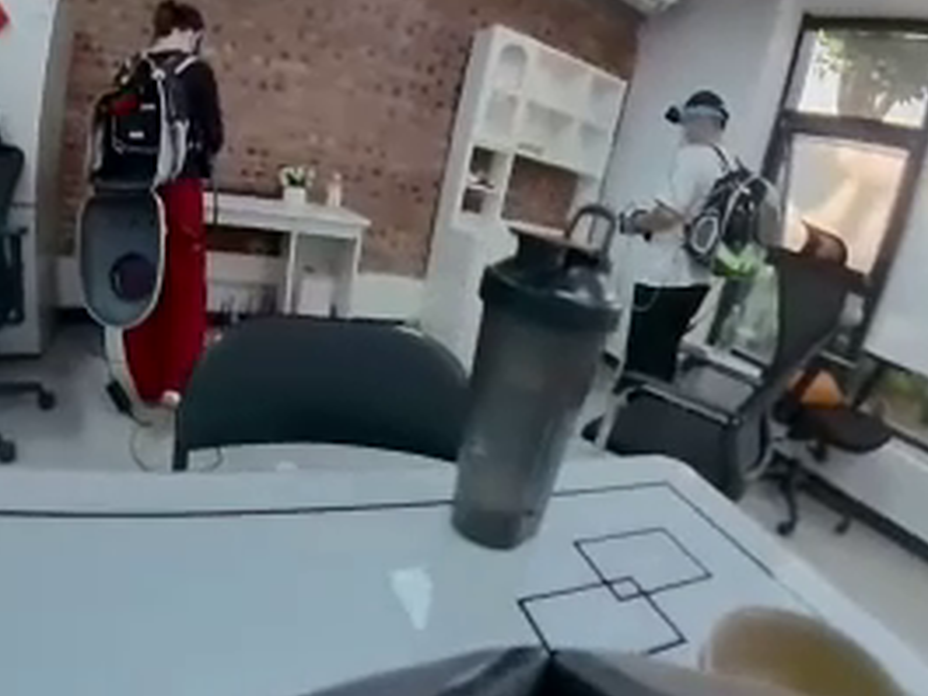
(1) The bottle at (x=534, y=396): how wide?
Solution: About 3.2 in, judging by the image.
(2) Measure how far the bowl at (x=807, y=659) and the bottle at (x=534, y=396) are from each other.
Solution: My estimate is 9.2 in.
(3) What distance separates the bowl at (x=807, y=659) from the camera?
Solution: It's about 11.0 in away.
